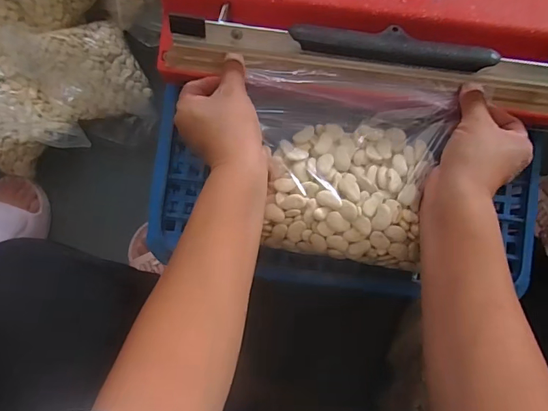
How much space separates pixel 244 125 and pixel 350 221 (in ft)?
0.40

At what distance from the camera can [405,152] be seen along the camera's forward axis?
39.5 centimetres

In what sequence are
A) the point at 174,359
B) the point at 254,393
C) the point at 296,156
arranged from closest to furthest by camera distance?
the point at 174,359 → the point at 296,156 → the point at 254,393

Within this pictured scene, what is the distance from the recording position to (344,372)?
0.59 meters

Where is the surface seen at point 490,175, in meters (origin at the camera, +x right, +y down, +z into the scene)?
(0.174, -0.024, 0.341)

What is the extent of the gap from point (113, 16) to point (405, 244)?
611 mm

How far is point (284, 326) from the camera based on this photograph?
61.9cm

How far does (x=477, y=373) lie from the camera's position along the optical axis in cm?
30.7

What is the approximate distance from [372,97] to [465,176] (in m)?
0.11

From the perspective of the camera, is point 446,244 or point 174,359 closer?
point 174,359

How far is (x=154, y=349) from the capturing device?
29.9 centimetres

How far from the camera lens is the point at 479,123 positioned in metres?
0.35

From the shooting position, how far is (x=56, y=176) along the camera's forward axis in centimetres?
77.5

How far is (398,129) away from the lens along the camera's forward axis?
1.298ft

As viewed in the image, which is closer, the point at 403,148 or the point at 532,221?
the point at 403,148

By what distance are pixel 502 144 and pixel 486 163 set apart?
0.03 m

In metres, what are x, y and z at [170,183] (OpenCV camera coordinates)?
(-0.109, -0.022, 0.445)

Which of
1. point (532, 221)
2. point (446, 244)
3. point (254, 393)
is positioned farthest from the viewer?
point (254, 393)

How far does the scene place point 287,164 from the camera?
376 millimetres

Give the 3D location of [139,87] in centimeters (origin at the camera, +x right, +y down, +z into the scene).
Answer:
(-22.4, -19.6, 70.8)

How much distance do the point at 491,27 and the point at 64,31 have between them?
0.61 meters

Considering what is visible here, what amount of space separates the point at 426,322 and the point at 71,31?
66.7cm

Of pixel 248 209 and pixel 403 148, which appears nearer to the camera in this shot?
pixel 248 209
